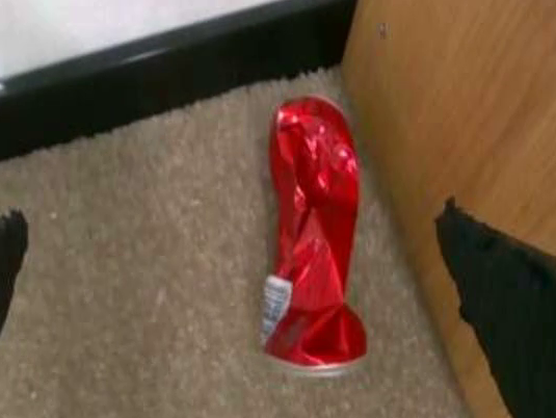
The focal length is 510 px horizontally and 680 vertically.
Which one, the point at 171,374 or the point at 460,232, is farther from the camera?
the point at 171,374

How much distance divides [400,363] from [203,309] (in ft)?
0.42

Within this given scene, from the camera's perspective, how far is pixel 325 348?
276 mm

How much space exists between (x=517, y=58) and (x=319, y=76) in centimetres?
18.1

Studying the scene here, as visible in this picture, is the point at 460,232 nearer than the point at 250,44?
Yes

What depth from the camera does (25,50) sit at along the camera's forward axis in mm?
301

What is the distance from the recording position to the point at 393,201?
14.41 inches

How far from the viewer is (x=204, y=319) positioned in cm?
32.3

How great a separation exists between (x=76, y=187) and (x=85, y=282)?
2.22 inches

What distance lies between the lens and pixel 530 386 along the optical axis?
0.335 feet

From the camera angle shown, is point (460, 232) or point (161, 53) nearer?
point (460, 232)

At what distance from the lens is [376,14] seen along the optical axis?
1.136 ft

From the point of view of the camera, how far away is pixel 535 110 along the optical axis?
0.24 meters

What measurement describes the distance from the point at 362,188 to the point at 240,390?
0.14m

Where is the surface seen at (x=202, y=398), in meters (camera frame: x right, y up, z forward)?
(-0.047, -0.088, 0.304)

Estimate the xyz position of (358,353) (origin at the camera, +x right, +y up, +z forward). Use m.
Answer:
(0.042, -0.059, 0.284)

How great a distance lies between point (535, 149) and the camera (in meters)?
0.24
